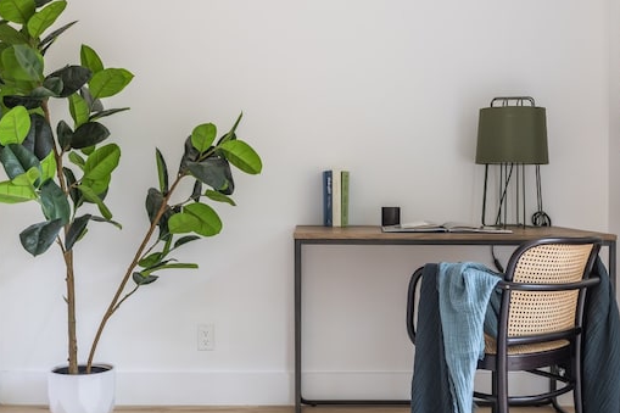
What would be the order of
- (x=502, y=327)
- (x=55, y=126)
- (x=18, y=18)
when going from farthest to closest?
1. (x=55, y=126)
2. (x=18, y=18)
3. (x=502, y=327)

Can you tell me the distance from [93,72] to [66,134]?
10.2 inches

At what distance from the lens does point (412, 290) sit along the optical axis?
1.96 m

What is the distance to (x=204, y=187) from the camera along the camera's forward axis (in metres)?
2.70

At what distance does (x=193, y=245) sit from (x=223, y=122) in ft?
1.76

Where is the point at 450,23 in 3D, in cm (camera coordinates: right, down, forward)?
(59, -77, 267)

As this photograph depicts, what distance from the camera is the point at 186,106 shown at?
8.73ft

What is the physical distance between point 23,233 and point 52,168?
0.82ft

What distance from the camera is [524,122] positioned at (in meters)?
2.41

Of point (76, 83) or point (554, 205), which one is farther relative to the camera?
point (554, 205)

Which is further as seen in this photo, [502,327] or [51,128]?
[51,128]

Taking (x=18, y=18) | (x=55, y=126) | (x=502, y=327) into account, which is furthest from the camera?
(x=55, y=126)

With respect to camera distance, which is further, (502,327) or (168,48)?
(168,48)

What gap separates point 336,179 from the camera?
98.5 inches

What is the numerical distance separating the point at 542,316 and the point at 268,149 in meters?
1.33

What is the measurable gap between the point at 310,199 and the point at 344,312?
502 millimetres

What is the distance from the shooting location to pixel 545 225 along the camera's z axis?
2646 millimetres

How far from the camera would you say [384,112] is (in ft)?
8.77

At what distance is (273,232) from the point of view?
8.81 ft

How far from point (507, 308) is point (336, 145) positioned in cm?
117

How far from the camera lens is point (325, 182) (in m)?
2.53

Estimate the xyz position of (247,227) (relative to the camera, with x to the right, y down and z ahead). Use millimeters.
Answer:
(-263, 87, 2683)

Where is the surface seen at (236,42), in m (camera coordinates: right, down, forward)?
(-0.31, -0.69, 2.66)
